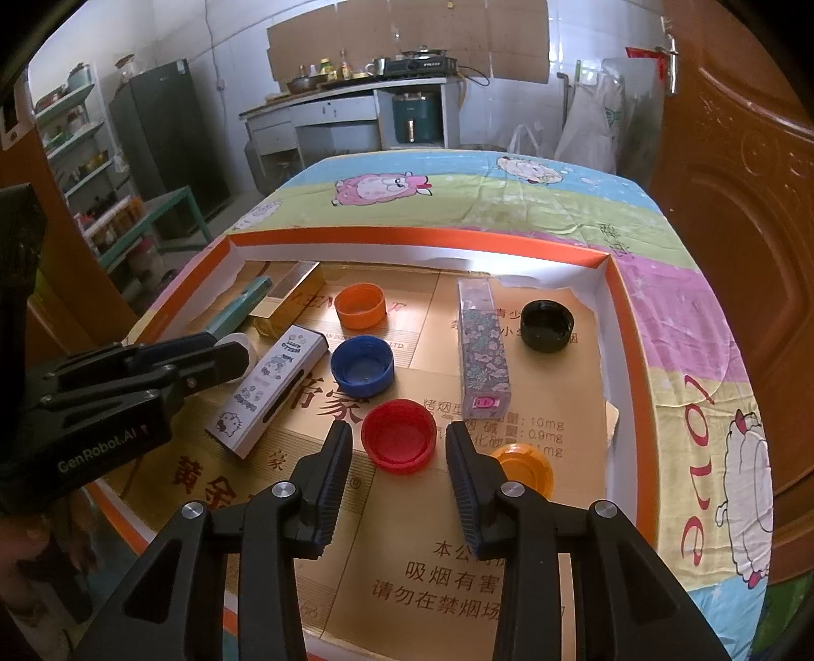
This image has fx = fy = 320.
Question: Planning a pinch grasp: is the red cap narrower than the 5 cm finger gap? (yes/no)
Answer: Yes

